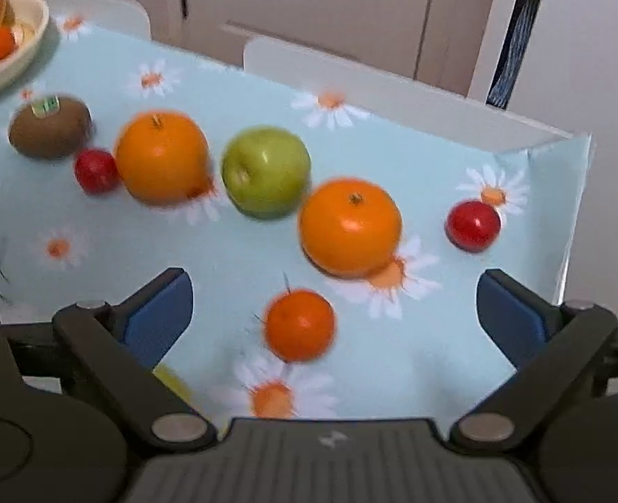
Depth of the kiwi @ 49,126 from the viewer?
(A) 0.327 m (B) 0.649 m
A

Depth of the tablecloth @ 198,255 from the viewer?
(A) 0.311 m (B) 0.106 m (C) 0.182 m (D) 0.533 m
A

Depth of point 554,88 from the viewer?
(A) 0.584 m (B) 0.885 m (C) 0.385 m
C

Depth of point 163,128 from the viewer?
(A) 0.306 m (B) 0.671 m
A

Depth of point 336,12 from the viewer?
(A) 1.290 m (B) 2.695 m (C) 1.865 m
A

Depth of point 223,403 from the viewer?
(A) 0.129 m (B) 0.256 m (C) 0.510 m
B

